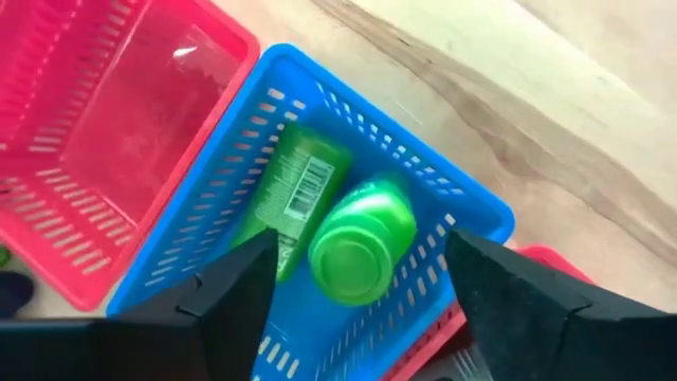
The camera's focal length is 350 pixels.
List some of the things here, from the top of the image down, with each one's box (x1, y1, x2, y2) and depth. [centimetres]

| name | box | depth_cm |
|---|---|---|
| red plastic basket | [0, 0, 259, 310] | 20.9 |
| blue plastic basket | [108, 44, 514, 381] | 20.5 |
| green bottle | [231, 123, 352, 282] | 16.3 |
| red plastic basket | [383, 246, 592, 381] | 13.0 |

